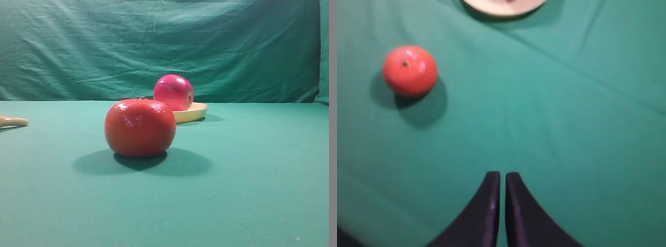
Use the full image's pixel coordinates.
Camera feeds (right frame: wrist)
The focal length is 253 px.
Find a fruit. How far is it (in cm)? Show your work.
Position in the image: (410, 69)
Opposite edges: (410, 45), (410, 96)
Apparent size = 96 − 45 = 51 px
Physical size ≈ 7.2 cm
Distance from the camera = focal length × physical size ÷ apparent size = 253 × 7.2 ÷ 51 = 35.7 cm
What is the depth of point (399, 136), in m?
0.384
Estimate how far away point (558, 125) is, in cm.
38.8
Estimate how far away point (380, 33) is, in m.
0.422
